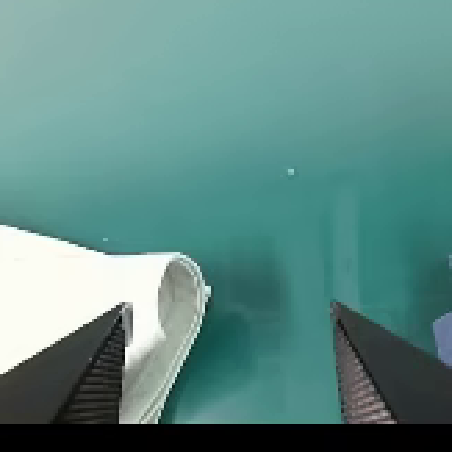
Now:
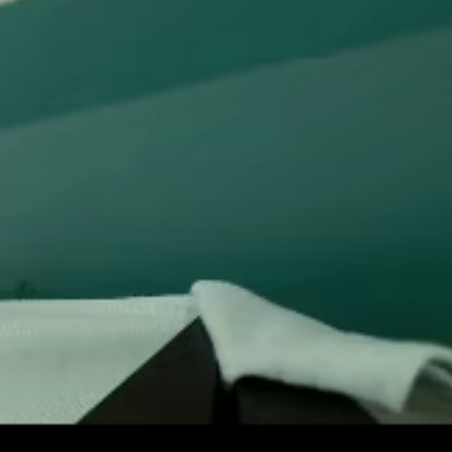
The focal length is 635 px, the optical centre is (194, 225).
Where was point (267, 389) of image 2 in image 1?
on the gripper
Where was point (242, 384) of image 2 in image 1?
on the gripper
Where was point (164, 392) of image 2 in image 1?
on the gripper
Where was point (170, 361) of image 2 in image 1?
on the gripper
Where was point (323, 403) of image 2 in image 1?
on the gripper
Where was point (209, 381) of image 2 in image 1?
on the gripper
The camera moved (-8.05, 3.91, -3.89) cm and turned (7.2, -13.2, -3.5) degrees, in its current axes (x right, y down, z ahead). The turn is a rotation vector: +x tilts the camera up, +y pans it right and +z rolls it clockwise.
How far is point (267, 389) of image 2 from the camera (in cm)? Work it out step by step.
Match in image 1: it moves with the camera, so can't triangulate
Estimated depth: about 11.5 cm
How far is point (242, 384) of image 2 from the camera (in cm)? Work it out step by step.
Match in image 1: it moves with the camera, so can't triangulate
Estimated depth: about 12.1 cm
